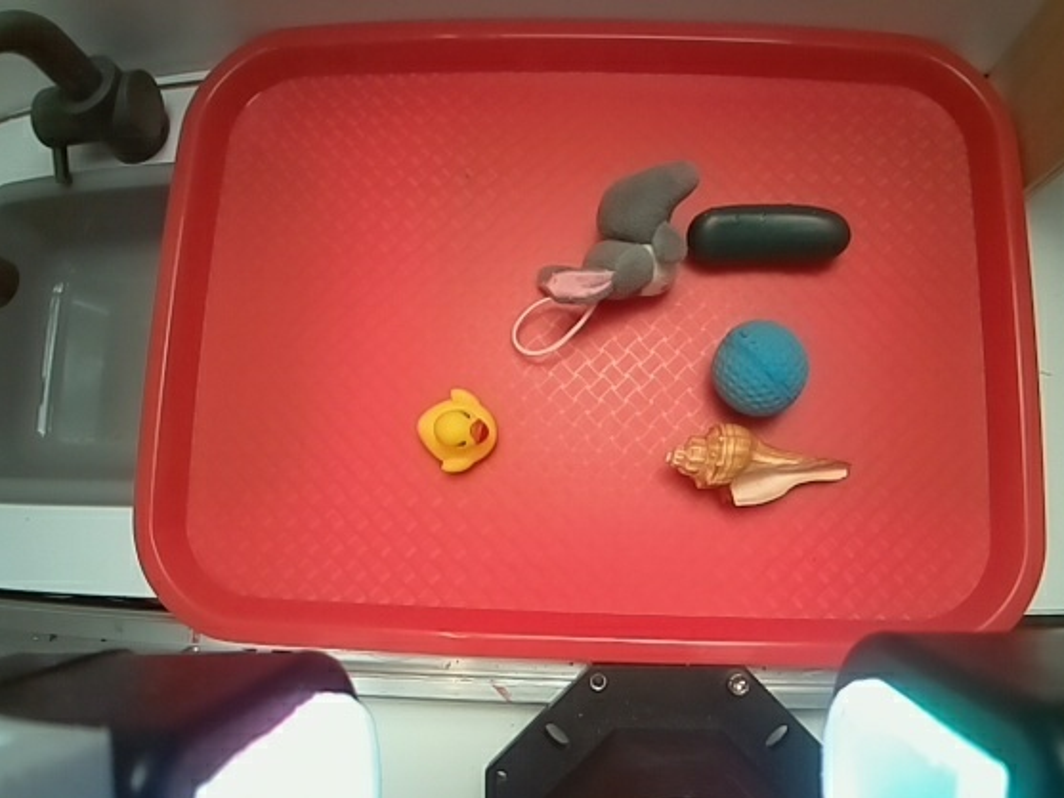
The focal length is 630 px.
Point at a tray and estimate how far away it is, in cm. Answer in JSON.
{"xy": [335, 212], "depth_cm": 30.6}
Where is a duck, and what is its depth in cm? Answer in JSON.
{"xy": [459, 430], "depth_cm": 27.9}
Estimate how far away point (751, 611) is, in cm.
28.5
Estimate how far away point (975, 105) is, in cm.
29.7
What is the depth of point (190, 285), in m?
0.296
